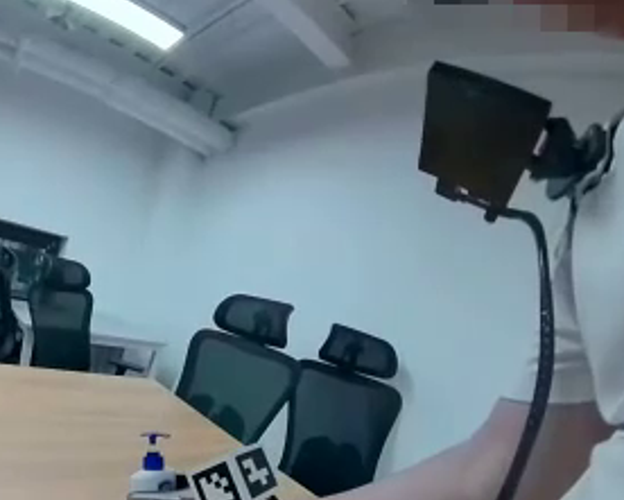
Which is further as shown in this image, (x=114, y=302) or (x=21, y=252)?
(x=114, y=302)

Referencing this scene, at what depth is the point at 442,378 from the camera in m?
1.108

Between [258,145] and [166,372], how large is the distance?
1.531 meters

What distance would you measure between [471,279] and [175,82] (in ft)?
7.875

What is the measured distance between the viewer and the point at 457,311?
1179 mm

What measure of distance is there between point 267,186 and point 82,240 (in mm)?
1372

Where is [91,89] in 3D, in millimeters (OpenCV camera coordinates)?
(-1212, -1041, 1814)

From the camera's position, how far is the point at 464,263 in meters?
1.234

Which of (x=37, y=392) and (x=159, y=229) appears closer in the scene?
(x=37, y=392)

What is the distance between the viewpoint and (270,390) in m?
0.933

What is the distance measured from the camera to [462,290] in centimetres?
120.1

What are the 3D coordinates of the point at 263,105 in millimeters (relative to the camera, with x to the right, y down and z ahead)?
(-269, -898, 2167)

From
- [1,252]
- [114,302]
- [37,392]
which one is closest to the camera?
[37,392]

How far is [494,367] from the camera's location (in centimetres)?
104.0

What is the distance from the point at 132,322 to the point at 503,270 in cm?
227.7

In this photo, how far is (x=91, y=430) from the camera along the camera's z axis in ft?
1.778

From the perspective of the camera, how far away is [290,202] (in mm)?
1828

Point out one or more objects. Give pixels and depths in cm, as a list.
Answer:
- bottle (159, 483): 31.3 cm
